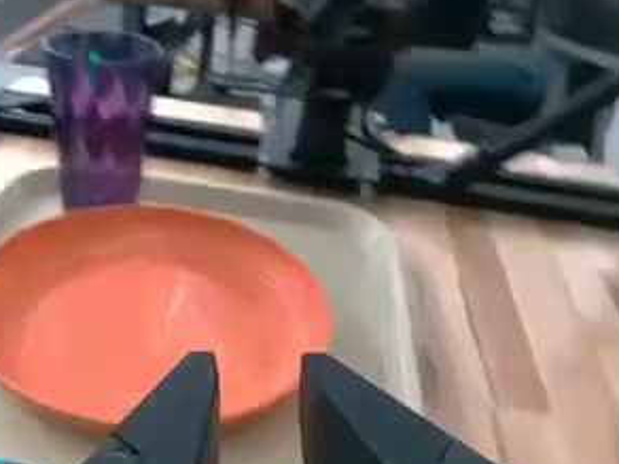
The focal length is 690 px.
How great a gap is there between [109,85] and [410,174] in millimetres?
337

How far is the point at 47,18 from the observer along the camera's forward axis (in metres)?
3.739

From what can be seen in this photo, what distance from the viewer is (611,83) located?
0.666 m

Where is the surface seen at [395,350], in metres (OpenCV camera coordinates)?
(0.058, 0.083, 0.487)

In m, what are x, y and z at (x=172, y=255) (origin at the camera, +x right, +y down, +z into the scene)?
(-0.110, 0.019, 0.539)

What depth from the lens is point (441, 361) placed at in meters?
0.503

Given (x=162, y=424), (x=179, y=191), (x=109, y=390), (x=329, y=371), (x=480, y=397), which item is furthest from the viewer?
(x=179, y=191)

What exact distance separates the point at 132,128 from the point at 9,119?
26.0 cm

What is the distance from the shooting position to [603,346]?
1.810 ft

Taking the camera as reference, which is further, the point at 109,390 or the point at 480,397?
the point at 480,397

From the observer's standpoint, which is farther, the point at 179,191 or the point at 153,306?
the point at 179,191

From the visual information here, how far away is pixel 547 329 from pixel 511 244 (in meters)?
0.130

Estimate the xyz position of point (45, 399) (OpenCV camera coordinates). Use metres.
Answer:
(-0.157, 0.100, 0.387)

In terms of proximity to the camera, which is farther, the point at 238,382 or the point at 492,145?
the point at 492,145

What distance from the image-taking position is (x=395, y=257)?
583mm

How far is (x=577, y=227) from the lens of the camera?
0.725m

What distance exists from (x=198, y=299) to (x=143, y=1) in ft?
4.210

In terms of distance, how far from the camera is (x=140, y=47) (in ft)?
1.758

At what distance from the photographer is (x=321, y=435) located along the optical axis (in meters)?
0.088

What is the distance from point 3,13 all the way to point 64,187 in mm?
3703

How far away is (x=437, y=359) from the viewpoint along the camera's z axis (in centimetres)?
50.2

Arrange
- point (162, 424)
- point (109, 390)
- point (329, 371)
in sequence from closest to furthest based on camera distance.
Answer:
point (162, 424) → point (329, 371) → point (109, 390)

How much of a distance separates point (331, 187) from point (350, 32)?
0.512 feet
